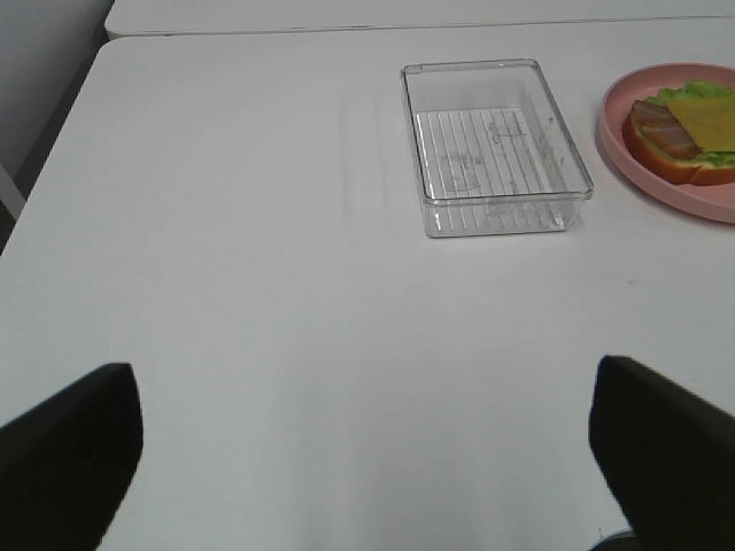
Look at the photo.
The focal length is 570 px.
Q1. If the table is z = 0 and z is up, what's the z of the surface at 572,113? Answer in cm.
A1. 0.0

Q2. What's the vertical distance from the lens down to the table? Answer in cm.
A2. 35.9

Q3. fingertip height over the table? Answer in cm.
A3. 24.6

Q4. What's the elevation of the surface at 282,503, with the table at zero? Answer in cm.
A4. 0.0

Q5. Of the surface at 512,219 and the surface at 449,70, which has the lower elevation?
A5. surface at 512,219

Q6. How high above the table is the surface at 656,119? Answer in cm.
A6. 3.3

